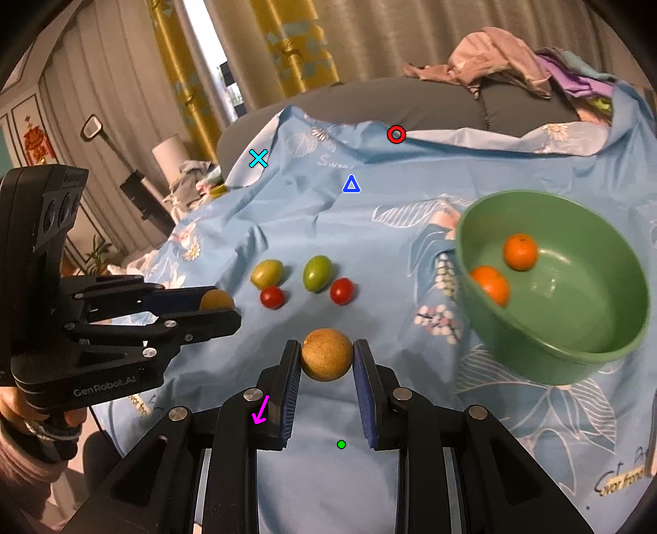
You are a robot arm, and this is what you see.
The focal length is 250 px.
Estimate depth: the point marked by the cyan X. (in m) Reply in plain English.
The camera is 0.624 meters from the point marked by the cyan X.
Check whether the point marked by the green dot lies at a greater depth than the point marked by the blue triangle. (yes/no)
No.
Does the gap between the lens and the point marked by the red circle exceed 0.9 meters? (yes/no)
No.
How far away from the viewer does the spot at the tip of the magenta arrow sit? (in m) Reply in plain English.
I'd say 0.070 meters.
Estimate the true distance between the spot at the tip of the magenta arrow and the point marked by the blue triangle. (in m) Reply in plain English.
0.471 meters
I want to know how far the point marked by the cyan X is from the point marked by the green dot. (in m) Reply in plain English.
Roughly 0.687 meters.
